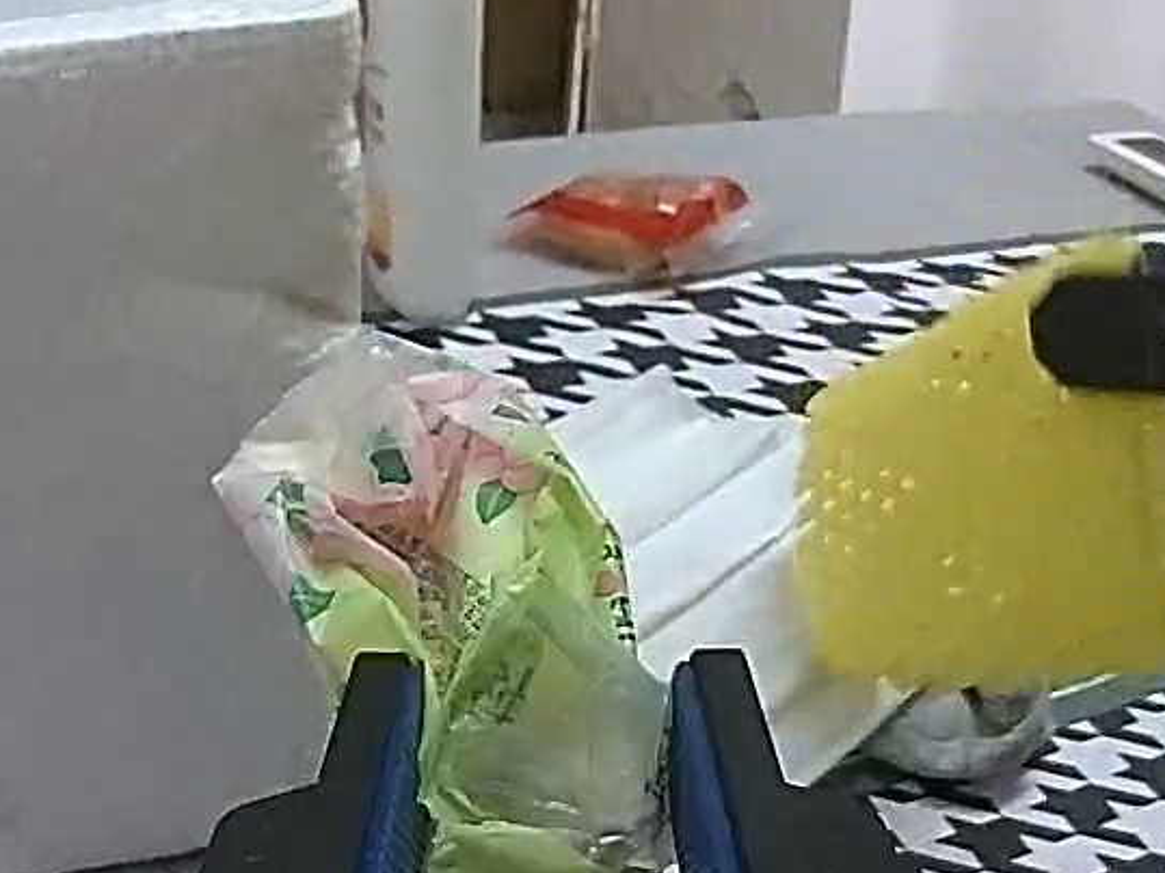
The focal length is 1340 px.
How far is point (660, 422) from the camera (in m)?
0.39
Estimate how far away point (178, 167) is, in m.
0.18
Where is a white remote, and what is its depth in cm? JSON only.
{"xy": [1153, 163], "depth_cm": 60.0}
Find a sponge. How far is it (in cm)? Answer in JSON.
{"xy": [1008, 534], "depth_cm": 21.0}
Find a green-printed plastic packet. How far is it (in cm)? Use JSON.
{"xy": [407, 495], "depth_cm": 13.6}
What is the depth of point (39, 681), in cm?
21.1
